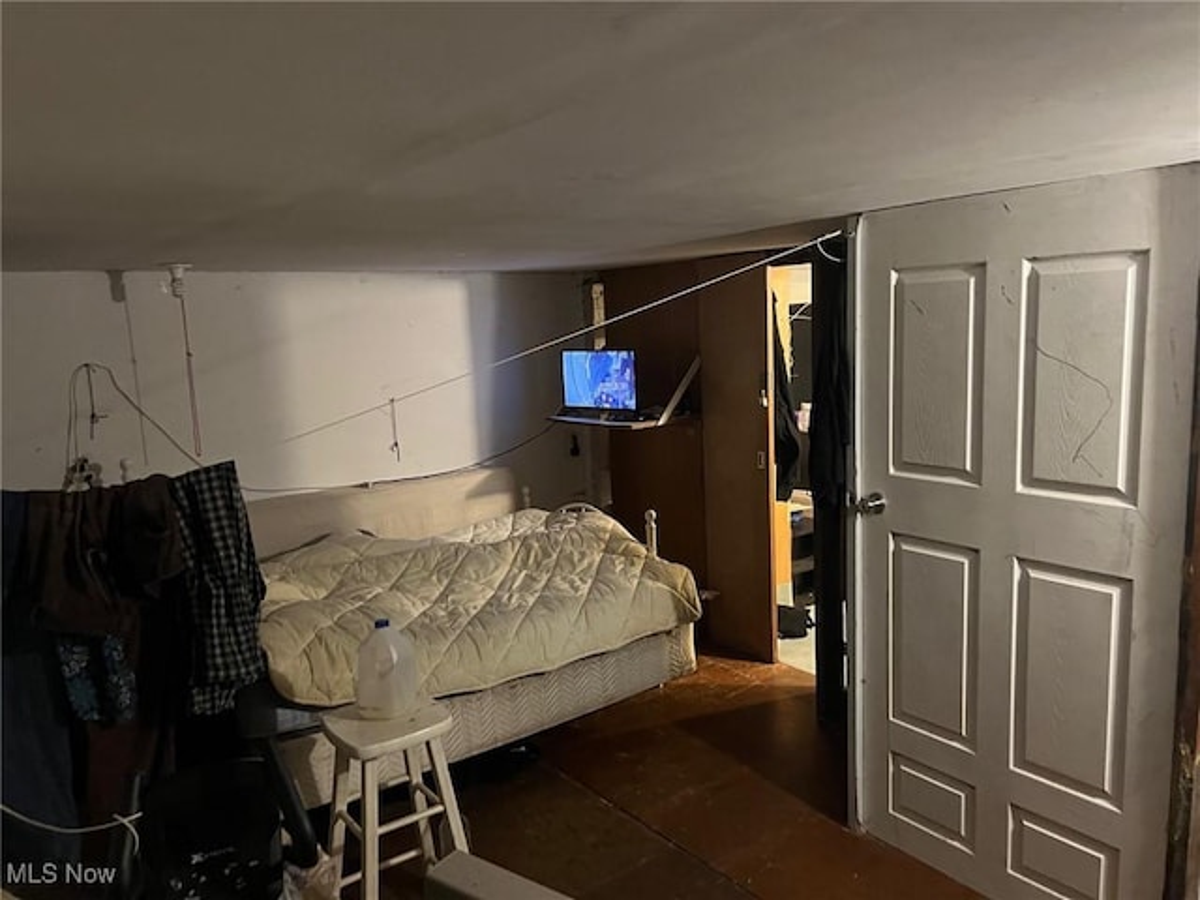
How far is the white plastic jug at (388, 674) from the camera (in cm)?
236.7
